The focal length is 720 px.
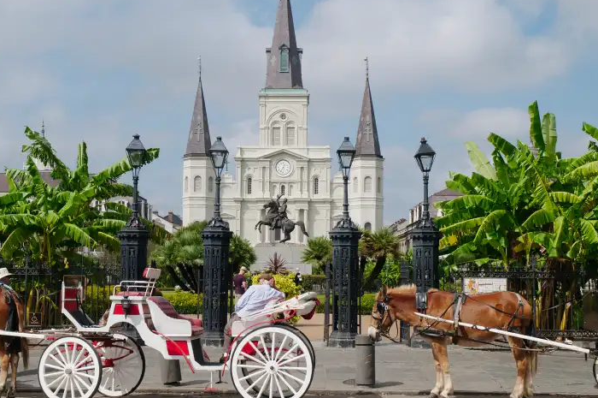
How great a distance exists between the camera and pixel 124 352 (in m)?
9.83

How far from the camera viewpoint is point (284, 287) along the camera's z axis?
2089cm

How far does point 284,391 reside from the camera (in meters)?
9.28

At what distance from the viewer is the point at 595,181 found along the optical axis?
15.6m

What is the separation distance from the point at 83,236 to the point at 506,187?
401 inches

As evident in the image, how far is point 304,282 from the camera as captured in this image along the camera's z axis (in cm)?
3609

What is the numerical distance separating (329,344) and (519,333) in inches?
283

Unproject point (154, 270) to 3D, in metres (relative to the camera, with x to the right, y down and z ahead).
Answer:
(-1.83, 0.91, 9.11)

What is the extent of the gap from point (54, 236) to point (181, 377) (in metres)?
8.33

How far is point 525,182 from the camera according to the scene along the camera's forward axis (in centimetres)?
1674

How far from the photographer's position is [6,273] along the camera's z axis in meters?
9.61

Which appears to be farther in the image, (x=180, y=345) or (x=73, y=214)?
(x=73, y=214)

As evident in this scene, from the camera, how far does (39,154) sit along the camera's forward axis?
1974cm

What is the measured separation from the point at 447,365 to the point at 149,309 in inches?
154

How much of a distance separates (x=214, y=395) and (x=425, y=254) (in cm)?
738

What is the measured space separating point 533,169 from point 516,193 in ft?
2.10

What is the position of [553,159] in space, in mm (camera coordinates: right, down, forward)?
(6088, -942, 17337)

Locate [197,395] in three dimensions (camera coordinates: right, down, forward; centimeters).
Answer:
(-139, 270, 991)

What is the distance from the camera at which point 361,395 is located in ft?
33.1

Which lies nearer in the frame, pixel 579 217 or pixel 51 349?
pixel 51 349
